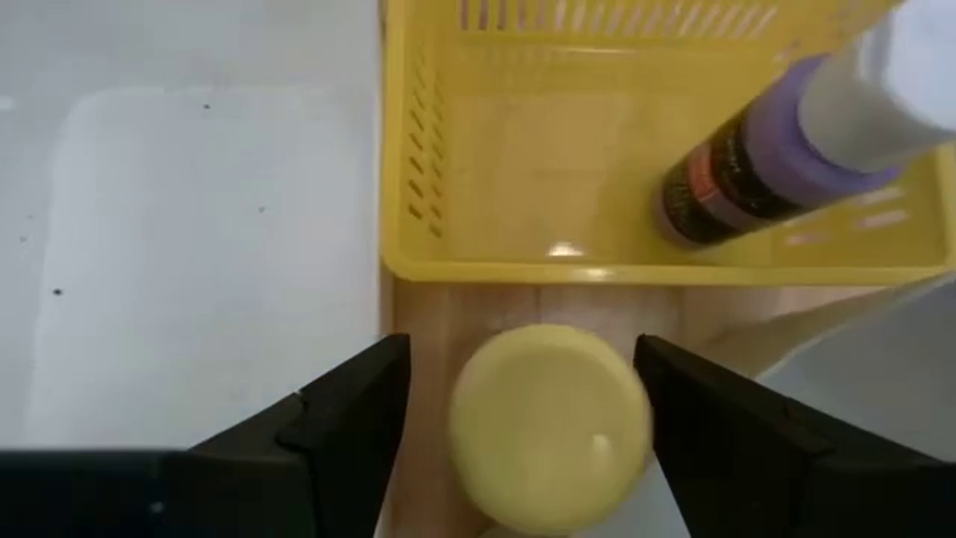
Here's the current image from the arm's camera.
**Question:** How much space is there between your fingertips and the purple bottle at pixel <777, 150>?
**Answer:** 2.9 in

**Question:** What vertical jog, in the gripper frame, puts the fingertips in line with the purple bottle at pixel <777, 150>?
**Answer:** up by 1.7 in

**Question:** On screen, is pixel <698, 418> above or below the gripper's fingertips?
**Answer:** below

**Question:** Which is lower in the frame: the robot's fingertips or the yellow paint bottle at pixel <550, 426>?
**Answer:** the yellow paint bottle at pixel <550, 426>

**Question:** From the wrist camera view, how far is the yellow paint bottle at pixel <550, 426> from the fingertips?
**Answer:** 1.6 in

